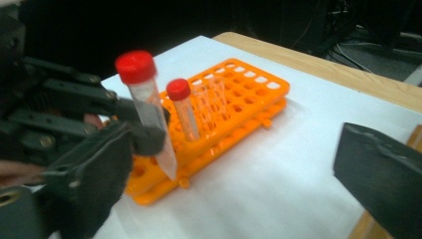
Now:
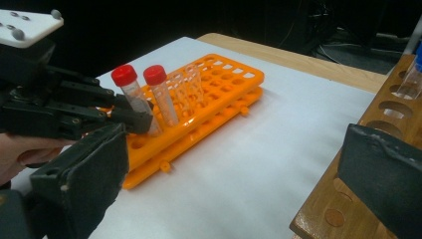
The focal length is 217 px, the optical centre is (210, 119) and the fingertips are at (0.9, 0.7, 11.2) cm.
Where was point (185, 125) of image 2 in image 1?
[206, 140]
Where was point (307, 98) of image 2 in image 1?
[334, 111]
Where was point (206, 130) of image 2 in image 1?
[227, 144]
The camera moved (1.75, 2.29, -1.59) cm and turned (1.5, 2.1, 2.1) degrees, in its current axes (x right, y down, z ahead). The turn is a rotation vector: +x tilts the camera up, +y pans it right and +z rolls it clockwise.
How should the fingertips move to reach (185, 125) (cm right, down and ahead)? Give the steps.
Match in image 1: (206, 140)
Lens distortion: small
Corrected for the turn = (206, 140) rotated by (-1.5, -2.1, -2.1) degrees = (199, 146)
Disparity in y = 146 - 125 = 21 px
Pixels from centre = 146 - 119 = 27 px
Depth = (focal length * move down - pixels from centre * move ahead) / disparity = (217 * 2.29 - 27 * (-1.59)) / 21 = (496.93 - (-42.93)) / 21 = 539.86 / 21 = 25.7 cm
Right of the camera = (x - centre x) * depth / focal length = (185 - 210) * 25.7 / 217 = -3.0 cm
Down from the camera = (y - centre y) * depth / focal length = (125 - 119) * 25.7 / 217 = 0.7 cm
Offset = (right, down, depth) - fingertips = (-3.0, 0.7, 25.7) - (0.9, 0.7, 11.2) = (-3.9, 0.0, 14.5) cm
Between the fingers? no
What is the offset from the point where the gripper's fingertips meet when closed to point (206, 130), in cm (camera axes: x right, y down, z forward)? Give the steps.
Match in image 1: (227, 144)
Lens distortion: small
Corrected for the turn = (227, 144) rotated by (-1.5, -2.1, -2.1) degrees = (220, 149)
Disparity in y = 149 - 130 = 19 px
Pixels from centre = 149 - 119 = 30 px
Depth = (focal length * move down - pixels from centre * move ahead) / disparity = (217 * 2.29 - 30 * (-1.59)) / 19 = (496.93 - (-47.7)) / 19 = 544.63 / 19 = 28.7 cm
Right of the camera = (x - centre x) * depth / focal length = (206 - 210) * 28.7 / 217 = -0.5 cm
Down from the camera = (y - centre y) * depth / focal length = (130 - 119) * 28.7 / 217 = 1.5 cm
Offset = (right, down, depth) - fingertips = (-0.5, 1.5, 28.7) - (0.9, 0.7, 11.2) = (-1.4, 0.8, 17.5) cm
Between the fingers? no
